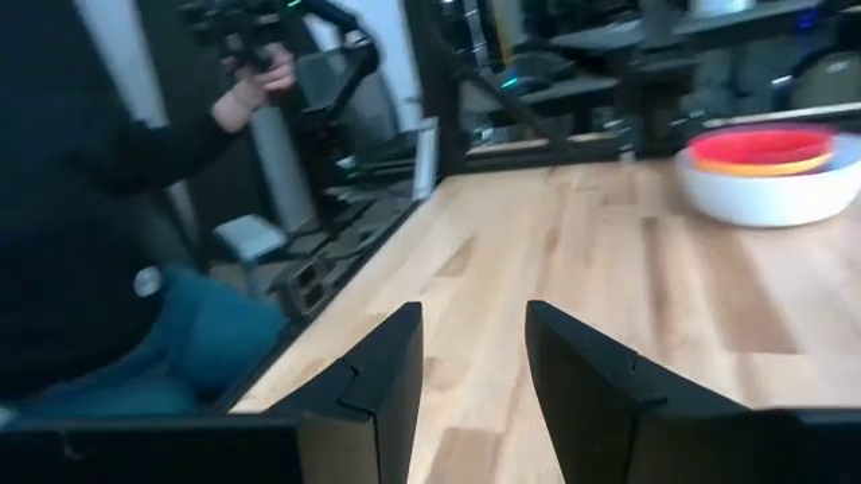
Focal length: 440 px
Input: Please estimate how far the top bowl at (x=797, y=156) lies ahead of the gripper tips along its pointing axis.
Output: ~30.7 centimeters
Input: Along the tool's pointing axis, how far past the tip is the white bowl at (x=772, y=202)?
Output: ~30.1 centimeters
Input: How much left-right adjustment before the fingers are lined up with the top bowl at (x=797, y=156)?
Output: right: 31.8 centimeters
Input: Does the white bowl at (x=772, y=202) lie on the left-hand or right-hand side of the gripper?
Output: right
